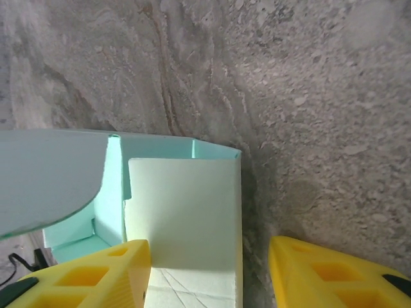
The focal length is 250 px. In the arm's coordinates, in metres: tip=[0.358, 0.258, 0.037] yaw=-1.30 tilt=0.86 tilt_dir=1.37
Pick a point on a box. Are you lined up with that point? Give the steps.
Box: pixel (183, 212)
Where the gripper would land if it went straight down: (209, 249)
Gap right in the image ≈ -0.005 m
Gap up in the image ≈ 0.015 m
Image right, in the arm's axes = (cos(yaw), sin(yaw)) = (cos(-1.30), sin(-1.30)) = (0.267, -0.964)
Image up, in the arm's axes = (-sin(yaw), cos(yaw)) = (0.964, 0.267)
Move = gap right * image right + gap up * image up = -0.005 * (0.267, -0.964) + 0.015 * (0.964, 0.267) = (0.013, 0.009) m
Target = tip + move = (0.358, 0.258) + (0.013, 0.009) = (0.371, 0.267) m
Length of the move = sqrt(0.013^2 + 0.009^2) = 0.016 m
Lined up (within 0.02 m)? 0.016 < 0.02, so yes
